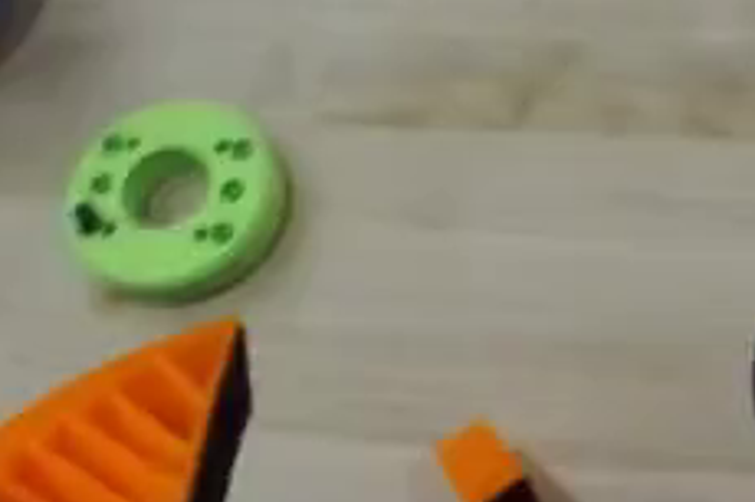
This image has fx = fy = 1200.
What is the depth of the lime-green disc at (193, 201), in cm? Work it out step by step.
True size ≈ 9.1 cm
Endpoints: (67, 201), (287, 201)
Size in pixels = 287 - 67 = 220 px
Depth = focal length · true size / size in pixels = 1200 · 9.1 / 220 = 49.6 cm
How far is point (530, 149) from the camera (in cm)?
48.7
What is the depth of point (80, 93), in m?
0.54
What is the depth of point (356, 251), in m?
0.48
